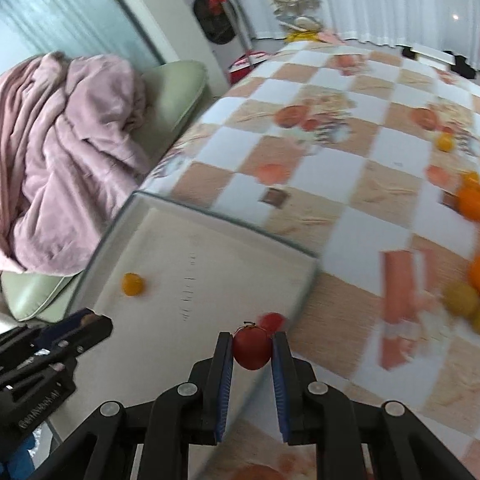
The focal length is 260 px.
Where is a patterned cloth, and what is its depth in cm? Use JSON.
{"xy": [320, 152], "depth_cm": 24.1}
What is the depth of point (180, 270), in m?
0.234
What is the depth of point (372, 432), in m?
0.060
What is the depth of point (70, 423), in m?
0.214
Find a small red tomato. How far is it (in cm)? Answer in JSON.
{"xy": [251, 347], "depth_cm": 11.4}
